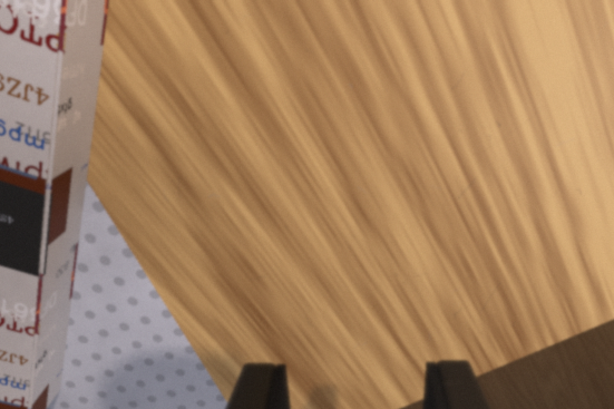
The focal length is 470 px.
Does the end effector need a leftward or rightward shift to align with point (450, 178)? right
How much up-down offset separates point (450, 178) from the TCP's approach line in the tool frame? up 0.5 in
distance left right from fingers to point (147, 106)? left 2.9 in
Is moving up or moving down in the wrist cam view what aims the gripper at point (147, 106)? up
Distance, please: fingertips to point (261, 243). roughly 4.2 in
